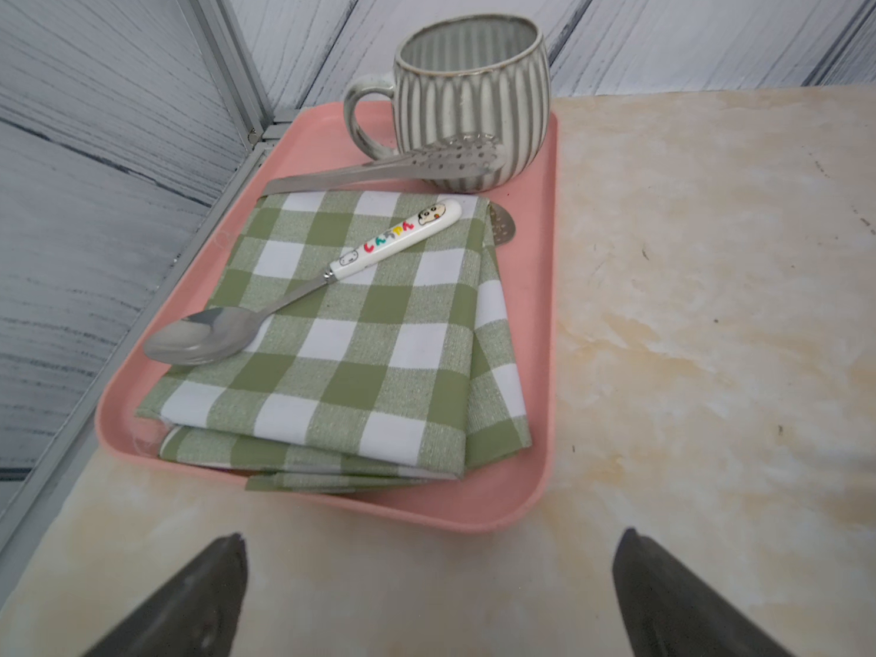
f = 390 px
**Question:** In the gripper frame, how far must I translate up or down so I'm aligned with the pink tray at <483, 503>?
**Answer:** Go 42mm down.

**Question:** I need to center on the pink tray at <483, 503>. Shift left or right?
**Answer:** Right, that's it.

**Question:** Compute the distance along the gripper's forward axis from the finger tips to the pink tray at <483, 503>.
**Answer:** The pink tray at <483, 503> is 48mm ahead.

